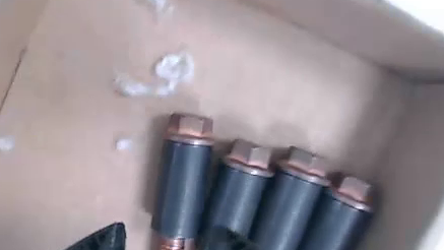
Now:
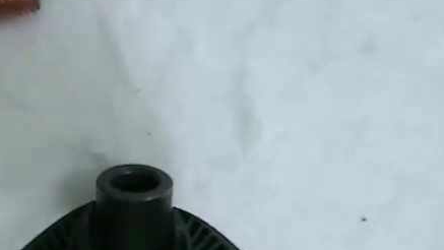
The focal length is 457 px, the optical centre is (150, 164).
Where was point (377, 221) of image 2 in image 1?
out of view
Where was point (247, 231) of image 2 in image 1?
out of view
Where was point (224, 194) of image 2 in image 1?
out of view
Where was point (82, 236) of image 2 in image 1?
on the gripper
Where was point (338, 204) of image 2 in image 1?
out of view
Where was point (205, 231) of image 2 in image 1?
on the gripper
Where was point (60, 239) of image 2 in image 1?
on the gripper
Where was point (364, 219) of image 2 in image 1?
out of view
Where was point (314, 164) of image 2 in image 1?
out of view
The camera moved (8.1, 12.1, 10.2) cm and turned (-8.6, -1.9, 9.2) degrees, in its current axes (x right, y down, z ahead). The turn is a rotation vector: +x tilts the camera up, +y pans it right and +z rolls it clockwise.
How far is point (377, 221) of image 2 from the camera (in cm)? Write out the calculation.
Same point in image 1: out of view, so can't triangulate
Depth ≈ 13.7 cm
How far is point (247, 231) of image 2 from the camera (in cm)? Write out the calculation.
Same point in image 1: out of view, so can't triangulate
Depth ≈ 13.7 cm
